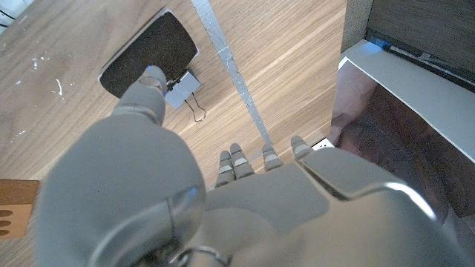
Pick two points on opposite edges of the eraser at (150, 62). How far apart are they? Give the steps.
Physical size ~ 11.0 cm
Edges: (116, 97), (184, 29)
Size in the image = sqrt((184 - 116)**2 + (97 - 29)**2) = 96 px
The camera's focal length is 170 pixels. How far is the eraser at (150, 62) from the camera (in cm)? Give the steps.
Distance from the camera = focal length * physical size / size in the image = 170 * 11.0 / 96 = 19.5 cm
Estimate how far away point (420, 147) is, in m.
0.530
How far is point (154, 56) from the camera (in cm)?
18.8
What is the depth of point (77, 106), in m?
0.217
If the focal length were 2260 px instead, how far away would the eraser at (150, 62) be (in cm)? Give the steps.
Distance from the camera = focal length * physical size / size in the image = 2260 * 11.0 / 96 = 259.0 cm
